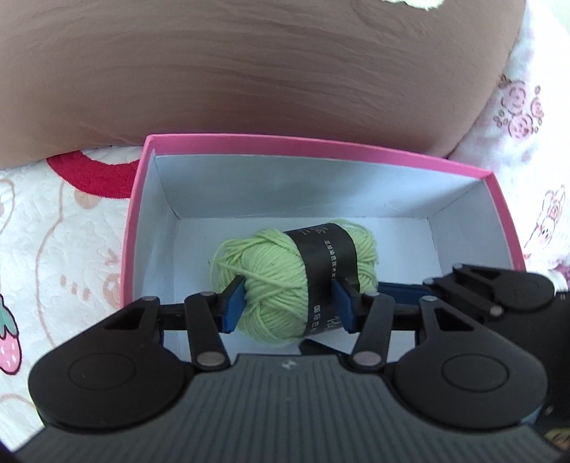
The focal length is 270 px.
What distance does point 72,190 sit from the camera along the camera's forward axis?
0.198 m

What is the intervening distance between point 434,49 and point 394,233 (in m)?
0.187

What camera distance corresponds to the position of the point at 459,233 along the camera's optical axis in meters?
0.239

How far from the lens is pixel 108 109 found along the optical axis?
175 millimetres

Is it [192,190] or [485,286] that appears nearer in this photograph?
[485,286]

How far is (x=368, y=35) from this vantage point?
15.7 centimetres

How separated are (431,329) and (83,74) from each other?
27.1 cm

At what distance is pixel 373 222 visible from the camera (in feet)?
0.865

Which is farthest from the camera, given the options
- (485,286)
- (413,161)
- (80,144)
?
(80,144)

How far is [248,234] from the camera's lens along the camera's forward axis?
0.749 ft

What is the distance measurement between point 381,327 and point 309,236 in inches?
3.42

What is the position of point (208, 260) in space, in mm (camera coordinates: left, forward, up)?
(65, 212, -33)

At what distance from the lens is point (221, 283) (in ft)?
0.482

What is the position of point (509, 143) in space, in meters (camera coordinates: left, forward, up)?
(-0.256, 0.217, 0.088)

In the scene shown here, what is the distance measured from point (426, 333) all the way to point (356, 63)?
0.616 ft

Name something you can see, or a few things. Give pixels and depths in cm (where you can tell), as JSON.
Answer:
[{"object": "green yarn ball", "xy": [271, 271], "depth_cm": 14.1}, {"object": "brown pillow", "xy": [249, 71], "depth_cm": 17.5}, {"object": "pink box", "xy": [321, 144], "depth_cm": 15.0}, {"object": "pink patterned pillow", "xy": [527, 107]}, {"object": "printed bedspread", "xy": [53, 232]}]

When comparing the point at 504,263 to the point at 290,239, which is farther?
the point at 504,263

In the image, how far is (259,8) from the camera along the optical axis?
0.460 feet
